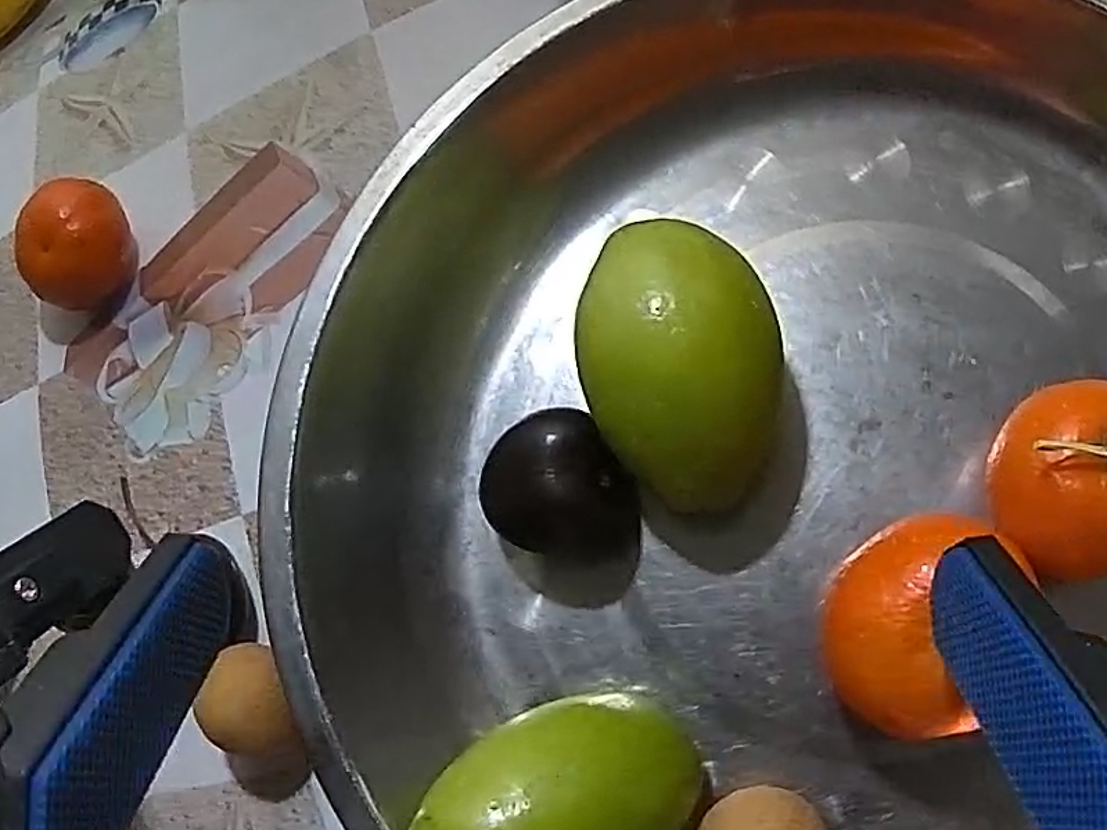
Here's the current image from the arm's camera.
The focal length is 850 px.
<question>With zero at the image's left edge, would a horizontal ruler reading at the dark fruit at x=559, y=489 exceed one at the tangerine at x=1081, y=459?</question>
<answer>no</answer>
<question>Turning the picture a quarter turn clockwise, is the dark fruit at x=559, y=489 then below or above the tangerine at x=1081, y=459?</question>
<answer>above</answer>
<question>If this photo were rotated 180 degrees, which side would the bowl at x=981, y=178 be on, right or left?</question>
<answer>left</answer>
<question>Hit the bowl at x=981, y=178 from its right side, as seen in the image: would it move toward the picture's middle?</question>
<answer>yes</answer>
